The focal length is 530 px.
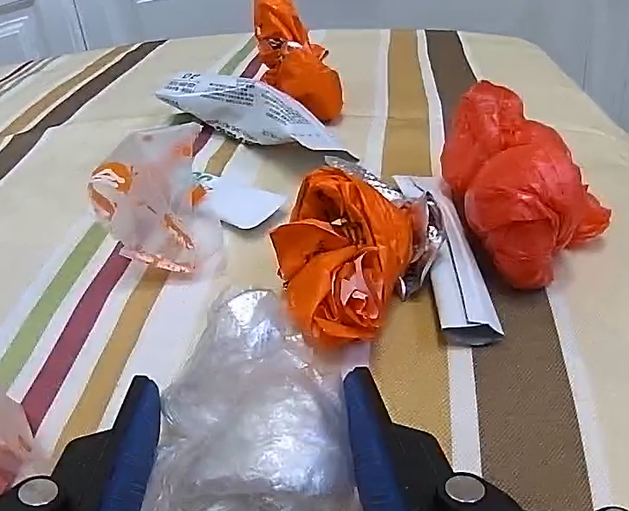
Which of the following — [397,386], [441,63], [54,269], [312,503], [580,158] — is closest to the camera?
[312,503]

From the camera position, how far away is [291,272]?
16.1 centimetres

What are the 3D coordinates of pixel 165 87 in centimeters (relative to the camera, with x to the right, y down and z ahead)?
(-8.7, -10.0, 29.6)

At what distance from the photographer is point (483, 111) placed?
0.198 meters

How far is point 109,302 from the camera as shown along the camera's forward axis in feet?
0.609

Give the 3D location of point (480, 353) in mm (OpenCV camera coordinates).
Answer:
(51, 30, 156)

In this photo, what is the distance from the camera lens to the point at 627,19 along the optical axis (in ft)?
2.035

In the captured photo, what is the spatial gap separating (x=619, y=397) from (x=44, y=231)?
24.4 cm

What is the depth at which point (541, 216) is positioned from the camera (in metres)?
0.154

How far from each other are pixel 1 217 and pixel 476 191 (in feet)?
0.755

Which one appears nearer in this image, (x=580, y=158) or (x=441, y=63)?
(x=580, y=158)

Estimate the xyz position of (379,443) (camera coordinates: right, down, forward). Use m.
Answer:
(0.012, 0.034, 0.092)

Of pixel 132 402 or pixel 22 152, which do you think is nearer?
pixel 132 402

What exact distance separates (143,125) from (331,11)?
0.478 meters

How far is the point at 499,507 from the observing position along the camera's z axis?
0.074 metres

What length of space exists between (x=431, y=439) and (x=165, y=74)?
383 millimetres

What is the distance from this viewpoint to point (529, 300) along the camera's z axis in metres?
0.171

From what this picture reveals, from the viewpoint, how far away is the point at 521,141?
0.584ft

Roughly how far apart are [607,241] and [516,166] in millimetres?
66

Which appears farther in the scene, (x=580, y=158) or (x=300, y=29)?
(x=300, y=29)

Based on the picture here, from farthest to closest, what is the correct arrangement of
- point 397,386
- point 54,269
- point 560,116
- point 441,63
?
point 441,63 > point 560,116 > point 54,269 > point 397,386

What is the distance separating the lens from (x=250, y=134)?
10.43 inches

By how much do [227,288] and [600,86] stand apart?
2.577ft
